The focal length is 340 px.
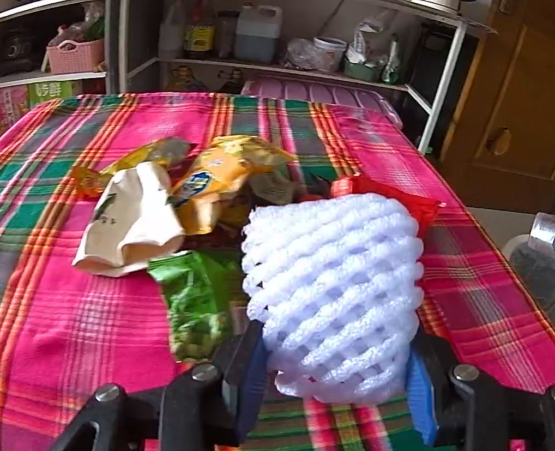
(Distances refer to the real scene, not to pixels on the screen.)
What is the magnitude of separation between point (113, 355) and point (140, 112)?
0.352m

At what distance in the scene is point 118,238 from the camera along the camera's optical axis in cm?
22.2

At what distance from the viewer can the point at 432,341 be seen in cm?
8.5

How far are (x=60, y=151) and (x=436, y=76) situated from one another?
116.6cm

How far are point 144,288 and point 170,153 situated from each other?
0.450 ft

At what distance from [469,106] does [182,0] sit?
1.096m

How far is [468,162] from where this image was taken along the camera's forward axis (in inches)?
43.82

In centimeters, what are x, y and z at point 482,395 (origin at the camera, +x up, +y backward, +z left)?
(-4.0, -5.9, -4.5)

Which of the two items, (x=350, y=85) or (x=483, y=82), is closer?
(x=483, y=82)

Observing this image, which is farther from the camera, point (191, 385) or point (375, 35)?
point (375, 35)

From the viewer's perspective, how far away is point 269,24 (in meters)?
1.025

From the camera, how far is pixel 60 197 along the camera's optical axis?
0.265 metres

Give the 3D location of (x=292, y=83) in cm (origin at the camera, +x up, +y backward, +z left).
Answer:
(52.3, -116.6, -4.3)

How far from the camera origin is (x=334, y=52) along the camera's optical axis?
1.088m

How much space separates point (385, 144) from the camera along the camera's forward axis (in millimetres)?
409

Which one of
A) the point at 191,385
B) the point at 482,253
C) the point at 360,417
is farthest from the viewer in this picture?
the point at 482,253

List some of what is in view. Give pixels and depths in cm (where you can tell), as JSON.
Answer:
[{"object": "cloth", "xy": [66, 326], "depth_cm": 17.3}, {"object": "foam net", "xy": [338, 294]}]

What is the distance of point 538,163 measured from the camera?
1.098 meters
